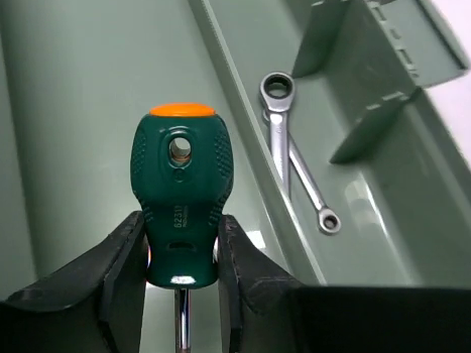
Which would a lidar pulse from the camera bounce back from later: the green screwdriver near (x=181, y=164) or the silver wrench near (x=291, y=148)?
The silver wrench.
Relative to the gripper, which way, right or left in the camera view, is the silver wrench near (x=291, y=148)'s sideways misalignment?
Right.
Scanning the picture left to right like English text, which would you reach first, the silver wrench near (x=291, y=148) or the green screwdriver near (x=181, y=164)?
The green screwdriver.
